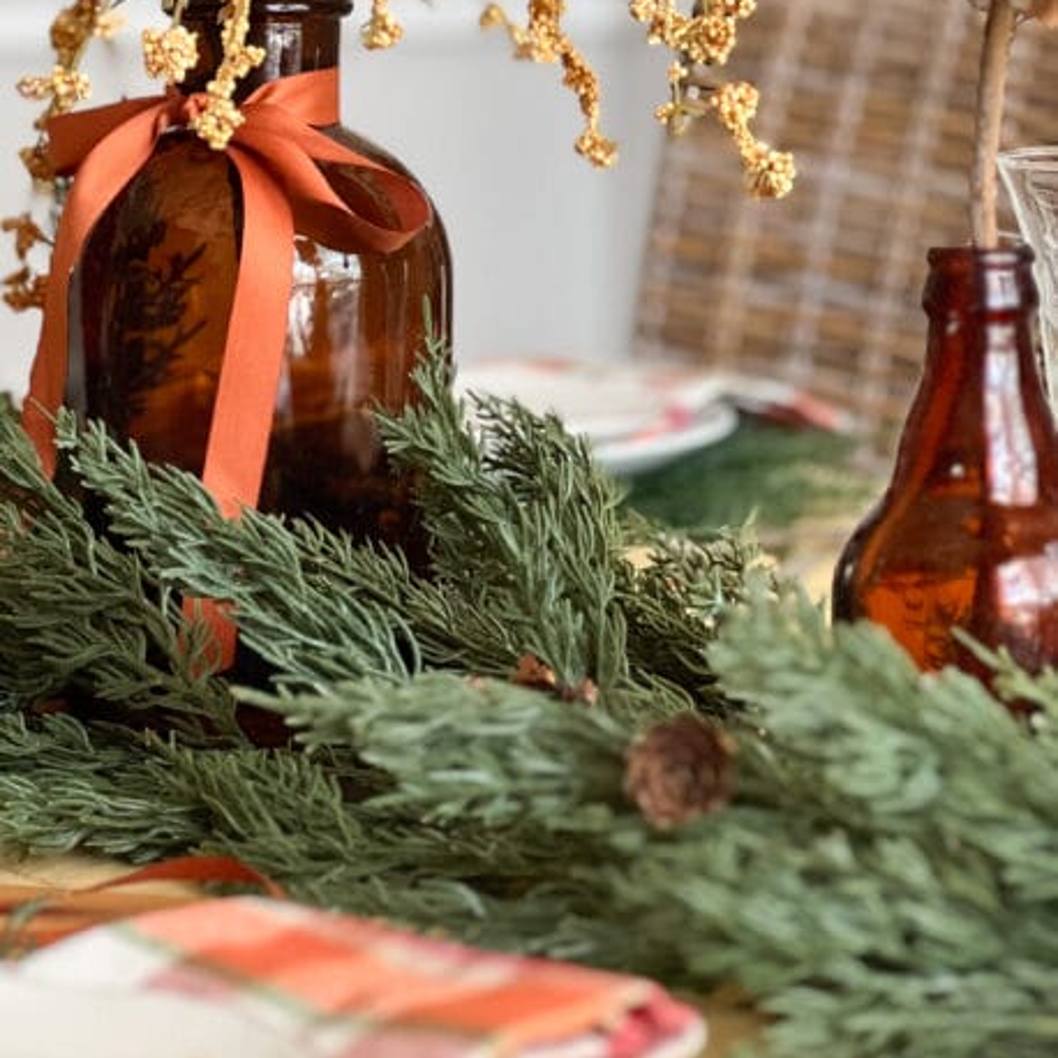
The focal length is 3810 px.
[request] From this photo, how wide is the large brown glass bottle at x=190, y=301?
[reply] The large brown glass bottle at x=190, y=301: about 0.13 m.
[request] What is the true 3D distance from the thin twig at x=989, y=116 to the ribbon loop at x=252, y=329?
[reply] I get 0.25 m.
[request] How far into the scene is the ribbon loop, counting from the camera?
[reply] Estimated at 1.21 m.
